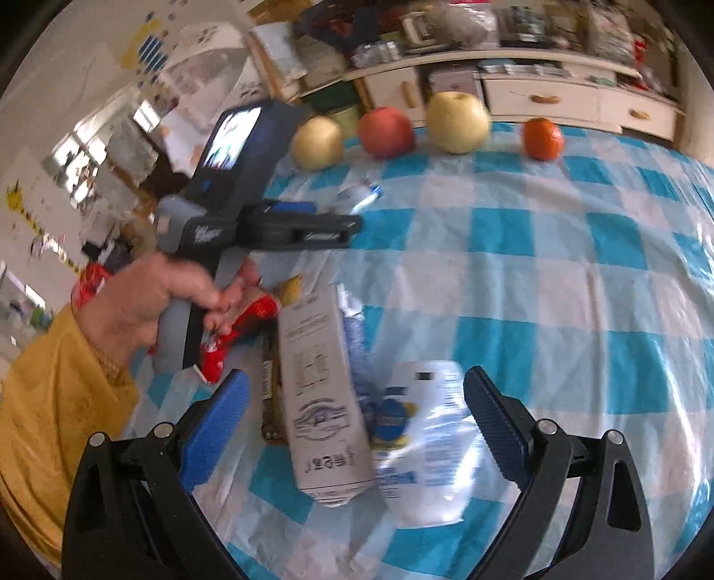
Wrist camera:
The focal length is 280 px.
**Now determine: pixel (396, 501) or pixel (457, 239), which is farther from the camera?**
pixel (457, 239)

**Give the 3D distance separating pixel (396, 501) and pixel (325, 96). [centimeters] Roughly is fine. Leave out the unit.**
162

**Distance, pixel (415, 486) to pixel (297, 302) (centimeters)? Roughly is fine. Leave out the unit.**
15

**How far into the scene is pixel (193, 364), counting from the camera (centimeters)? Roughly is fine. Leave out the unit.**
19

